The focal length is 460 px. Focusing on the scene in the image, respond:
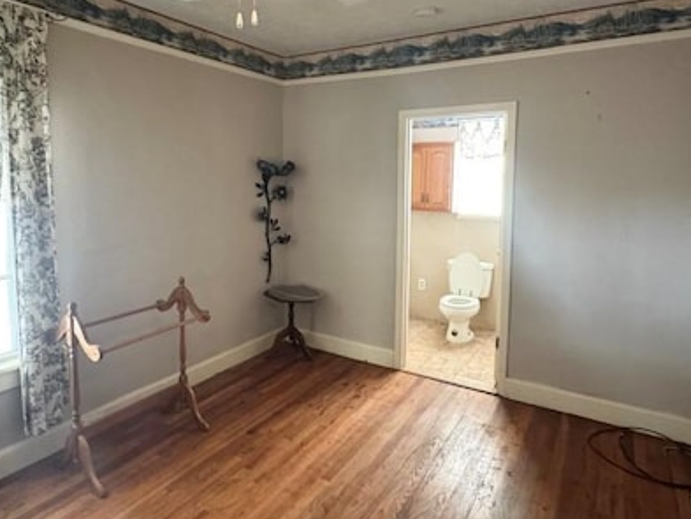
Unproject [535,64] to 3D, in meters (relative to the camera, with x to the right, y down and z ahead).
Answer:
(1.22, -1.27, 2.85)

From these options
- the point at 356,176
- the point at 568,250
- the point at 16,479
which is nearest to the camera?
the point at 16,479

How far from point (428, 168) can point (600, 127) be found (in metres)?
2.20

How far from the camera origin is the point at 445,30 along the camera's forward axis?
3054 millimetres

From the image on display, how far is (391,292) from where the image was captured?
368cm

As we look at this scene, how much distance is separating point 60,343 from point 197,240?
1.11 meters

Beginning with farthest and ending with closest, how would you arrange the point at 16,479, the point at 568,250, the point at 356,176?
the point at 356,176, the point at 568,250, the point at 16,479

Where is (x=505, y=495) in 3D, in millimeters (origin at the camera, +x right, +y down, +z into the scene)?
(776, 1127, 2359)

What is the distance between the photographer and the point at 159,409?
3022 mm

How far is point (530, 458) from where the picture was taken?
265 centimetres

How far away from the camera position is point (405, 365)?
12.3 feet

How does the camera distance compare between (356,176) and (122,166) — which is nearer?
(122,166)

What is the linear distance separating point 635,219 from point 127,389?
129 inches

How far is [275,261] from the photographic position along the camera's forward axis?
4050mm

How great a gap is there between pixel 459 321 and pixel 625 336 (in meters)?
1.65

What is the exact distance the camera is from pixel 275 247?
4034mm

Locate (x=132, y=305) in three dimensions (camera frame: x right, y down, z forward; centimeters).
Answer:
(-133, 27, 288)

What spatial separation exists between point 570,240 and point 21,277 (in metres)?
3.11

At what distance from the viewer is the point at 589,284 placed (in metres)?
2.92

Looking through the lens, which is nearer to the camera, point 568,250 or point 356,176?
point 568,250

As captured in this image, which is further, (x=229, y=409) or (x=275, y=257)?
(x=275, y=257)

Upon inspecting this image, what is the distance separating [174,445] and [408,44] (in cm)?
306

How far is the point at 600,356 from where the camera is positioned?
296cm
